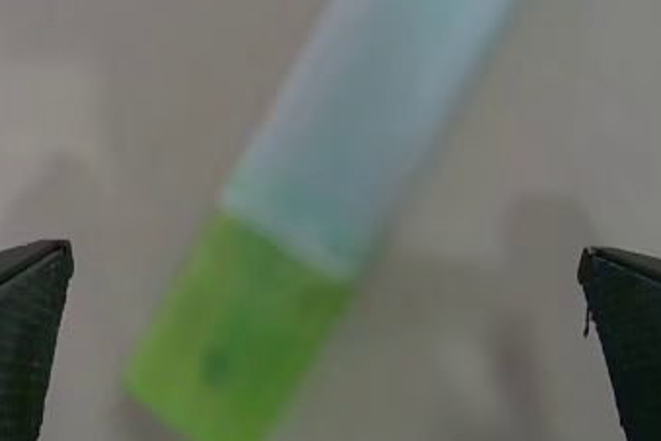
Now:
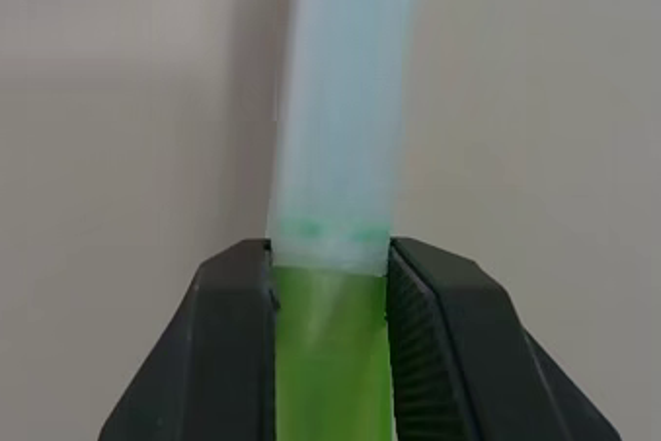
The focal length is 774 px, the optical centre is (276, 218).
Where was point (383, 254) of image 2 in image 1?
moved
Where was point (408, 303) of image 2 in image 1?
on the gripper
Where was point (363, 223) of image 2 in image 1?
moved
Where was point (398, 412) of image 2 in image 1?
on the gripper
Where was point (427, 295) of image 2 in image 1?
on the gripper
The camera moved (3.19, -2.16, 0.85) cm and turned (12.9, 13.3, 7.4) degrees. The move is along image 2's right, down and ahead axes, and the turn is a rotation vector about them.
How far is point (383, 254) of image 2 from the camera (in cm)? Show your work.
Match in image 1: it moved, so can't triangulate
Depth by eye ≈ 9.2 cm
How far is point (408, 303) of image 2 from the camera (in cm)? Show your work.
Match in image 1: it moves with the camera, so can't triangulate
Depth by eye ≈ 8.2 cm
